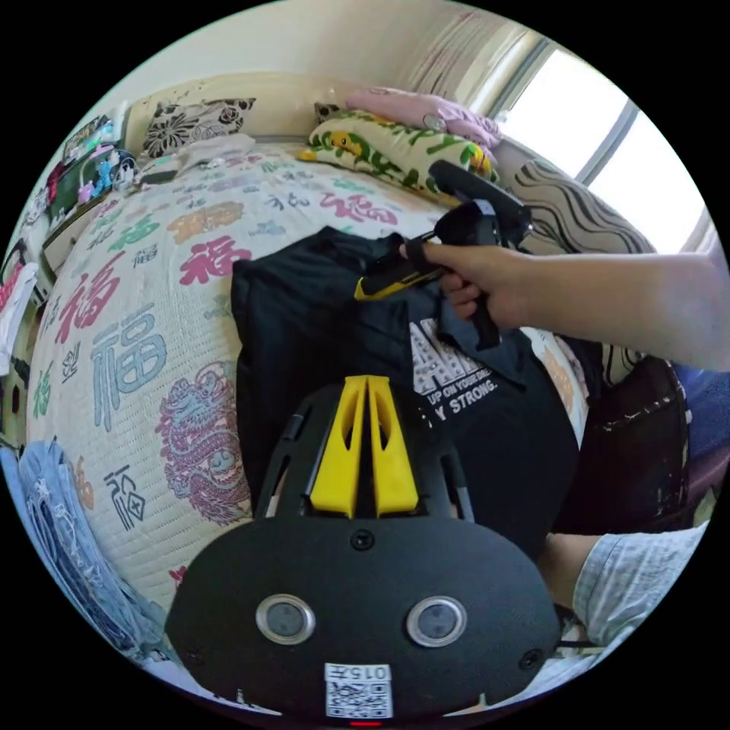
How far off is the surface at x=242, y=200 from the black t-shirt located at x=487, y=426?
approx. 714 mm
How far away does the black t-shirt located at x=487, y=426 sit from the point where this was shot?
approx. 275 mm
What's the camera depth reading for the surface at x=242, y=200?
approx. 371 mm
